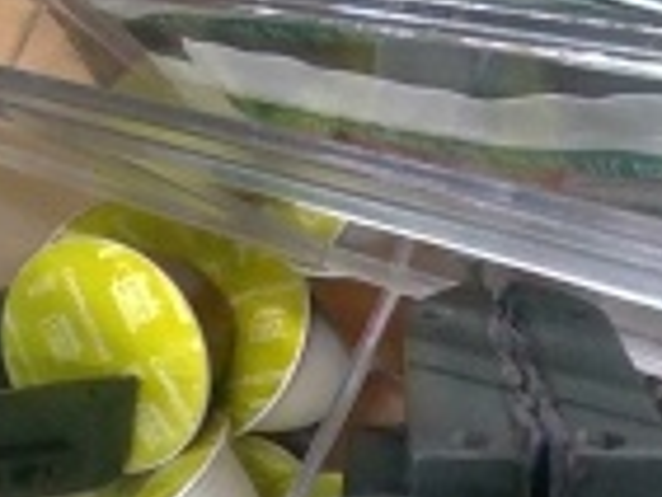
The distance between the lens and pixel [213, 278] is 24.4 centimetres.
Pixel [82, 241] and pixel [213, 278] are 3.2 centimetres apart.
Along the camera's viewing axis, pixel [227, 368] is 23.7 centimetres out.
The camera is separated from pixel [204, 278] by 24.3 centimetres.
